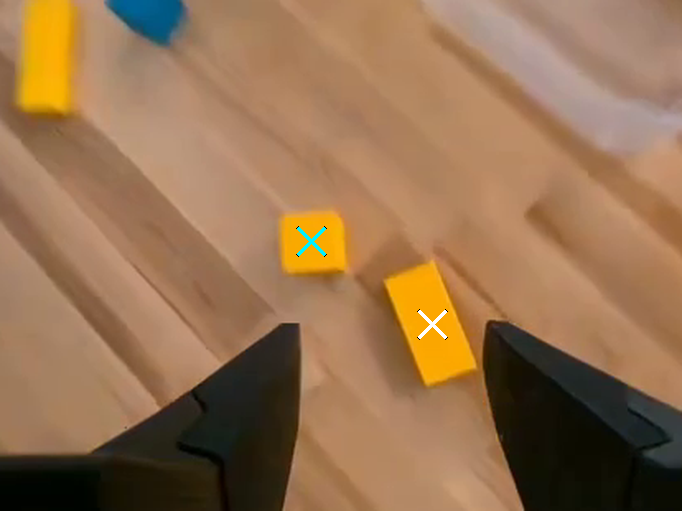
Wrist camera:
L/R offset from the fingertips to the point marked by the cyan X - Left: 3.0cm.
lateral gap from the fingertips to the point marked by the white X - Right: 3.3cm.
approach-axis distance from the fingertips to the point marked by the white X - 15.7cm.
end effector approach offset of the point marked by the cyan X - 17.1cm.
